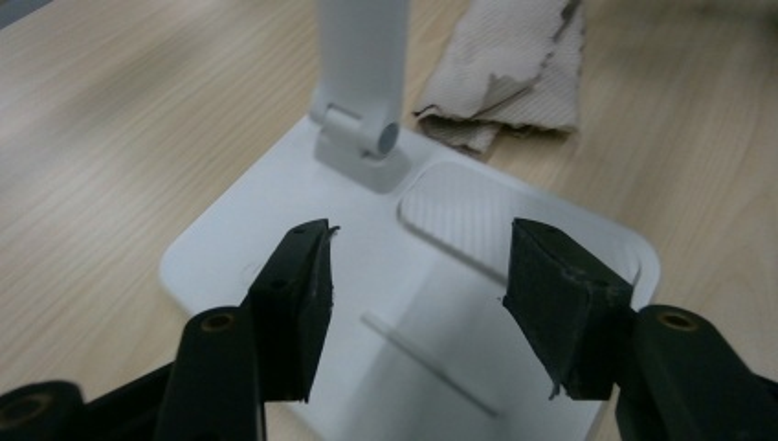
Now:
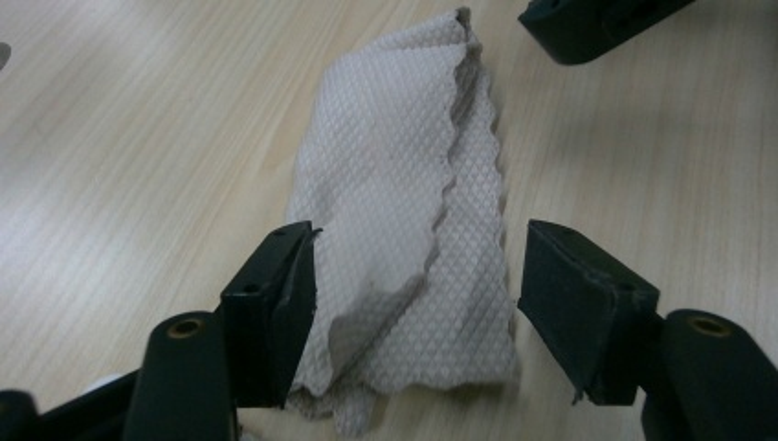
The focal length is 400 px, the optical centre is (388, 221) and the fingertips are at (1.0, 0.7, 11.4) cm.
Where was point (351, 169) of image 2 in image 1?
[489, 38]
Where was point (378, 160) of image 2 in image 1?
[509, 35]
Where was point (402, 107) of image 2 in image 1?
[530, 7]
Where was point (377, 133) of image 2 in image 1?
[510, 21]
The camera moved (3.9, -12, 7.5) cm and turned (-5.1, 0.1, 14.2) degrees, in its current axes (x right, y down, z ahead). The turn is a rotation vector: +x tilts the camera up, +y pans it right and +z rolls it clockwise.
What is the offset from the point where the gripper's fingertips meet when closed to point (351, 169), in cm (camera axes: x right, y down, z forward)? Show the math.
In image 1: (489, 38)
Lens distortion: small
Without the rotation = (489, 38) rotated by (5.1, -0.1, -14.2) degrees = (438, -27)
Disparity in y = -27 - 169 = -196 px
Pixels from centre = -27 - 221 = -248 px
Depth = (focal length · move down - pixels from centre · move ahead) / disparity = (400 · (-12) - (-248) · 7.5) / (-196) = (-4800 - (-1860)) / (-196) = -2940 / (-196) = 15.0 cm
Right of the camera = (x - centre x) · depth / focal length = (351 - 388) · 15.0 / 400 = -1.4 cm
Down from the camera = (y - centre y) · depth / focal length = (169 - 221) · 15.0 / 400 = -1.9 cm
Offset = (right, down, depth) - fingertips = (-1.4, -1.9, 15.0) - (1.0, 0.7, 11.4) = (-2.4, -2.6, 3.6) cm
Between the fingers? no
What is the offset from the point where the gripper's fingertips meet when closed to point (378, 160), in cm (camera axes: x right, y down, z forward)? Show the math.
In image 1: (509, 35)
Lens distortion: small
Without the rotation = (509, 35) rotated by (5.1, -0.1, -14.2) degrees = (458, -36)
Disparity in y = -36 - 160 = -196 px
Pixels from centre = -36 - 221 = -257 px
Depth = (focal length · move down - pixels from centre · move ahead) / disparity = (400 · (-12) - (-257) · 7.5) / (-196) = (-4800 - (-1927.5)) / (-196) = -2872.5 / (-196) = 14.7 cm
Right of the camera = (x - centre x) · depth / focal length = (378 - 388) · 14.7 / 400 = -0.4 cm
Down from the camera = (y - centre y) · depth / focal length = (160 - 221) · 14.7 / 400 = -2.2 cm
Offset = (right, down, depth) - fingertips = (-0.4, -2.2, 14.7) - (1.0, 0.7, 11.4) = (-1.4, -2.9, 3.3) cm
Between the fingers? no
